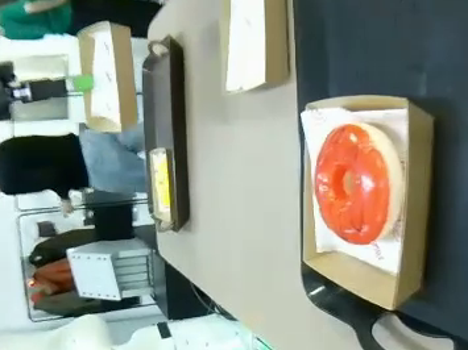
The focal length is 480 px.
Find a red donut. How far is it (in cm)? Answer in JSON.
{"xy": [357, 186], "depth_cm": 34.0}
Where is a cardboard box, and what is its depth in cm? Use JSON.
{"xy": [106, 58], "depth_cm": 59.5}
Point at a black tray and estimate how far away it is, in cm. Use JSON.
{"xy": [443, 11], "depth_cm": 27.9}
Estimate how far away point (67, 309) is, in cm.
380.1
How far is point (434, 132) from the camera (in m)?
0.308
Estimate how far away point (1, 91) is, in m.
0.597
